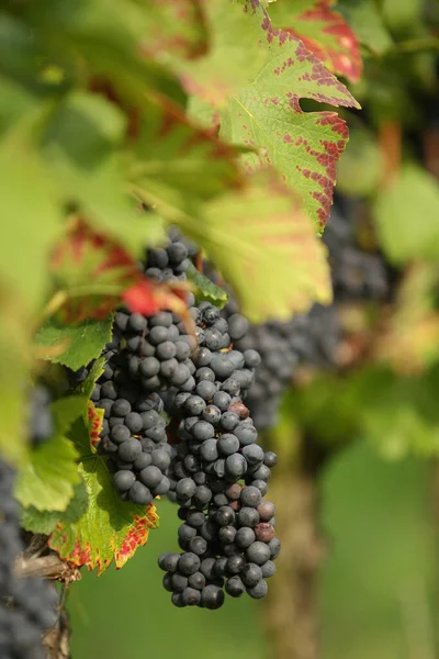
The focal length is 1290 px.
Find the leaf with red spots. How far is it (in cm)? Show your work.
Location: (101, 514)
Edges: (90, 411), (105, 569)
Size in pixels = √((105 − 90)² + (569 − 411)²) = 159 px
Physical size ≈ 9.2 cm
Depth = focal length × physical size ÷ size in pixels = 1290 × 9.2 ÷ 159 = 74.6 cm
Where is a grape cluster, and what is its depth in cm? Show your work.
Location: (197, 437)
Edges: (147, 253), (220, 605)
Size in pixels = √((220 − 147)² + (605 − 253)²) = 359 px
Physical size ≈ 20.3 cm
Depth = focal length × physical size ÷ size in pixels = 1290 × 20.3 ÷ 359 = 72.9 cm
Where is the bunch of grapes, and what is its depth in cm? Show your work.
Location: (218, 476)
Edges: (216, 309), (216, 607)
Size in pixels = 607 − 309 = 298 px
Physical size ≈ 17.0 cm
Depth = focal length × physical size ÷ size in pixels = 1290 × 17.0 ÷ 298 = 73.6 cm
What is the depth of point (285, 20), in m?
0.927
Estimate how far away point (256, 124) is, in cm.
75.6
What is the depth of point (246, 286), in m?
0.613
